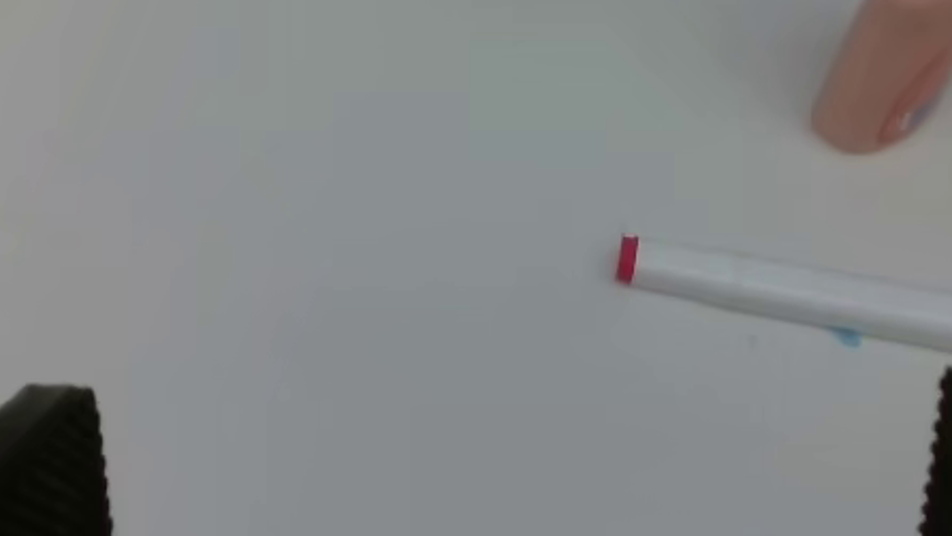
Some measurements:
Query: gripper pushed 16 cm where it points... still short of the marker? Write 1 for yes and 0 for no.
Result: 1
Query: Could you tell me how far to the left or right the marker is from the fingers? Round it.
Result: 12 cm right
